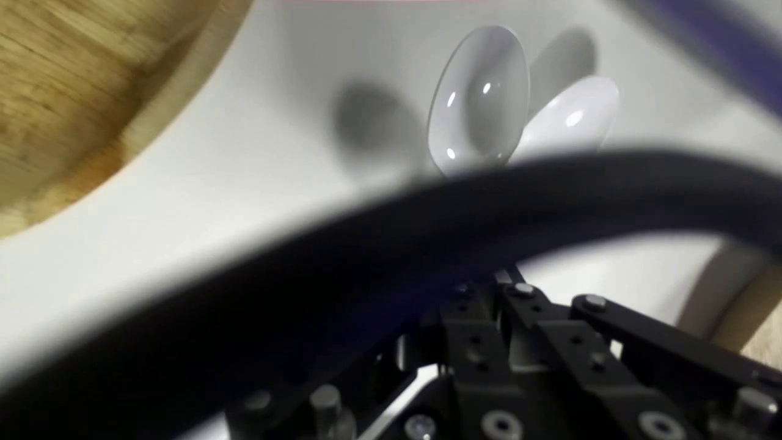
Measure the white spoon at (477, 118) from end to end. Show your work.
True size: about 5.6 cm
Endpoints: (473, 171), (485, 27)
Apparent size = sqrt((485 - 473)^2 + (171 - 27)^2) = 144 px
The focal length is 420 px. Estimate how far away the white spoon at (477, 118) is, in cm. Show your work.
Depth = focal length * true size / apparent size = 420 * 5.6 / 144 = 16.3 cm
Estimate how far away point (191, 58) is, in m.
0.109
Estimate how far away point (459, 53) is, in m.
0.160
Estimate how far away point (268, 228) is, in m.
0.161
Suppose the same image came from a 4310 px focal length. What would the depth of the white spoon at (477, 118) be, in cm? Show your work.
Depth = focal length * true size / apparent size = 4310 * 5.6 / 144 = 167.6 cm
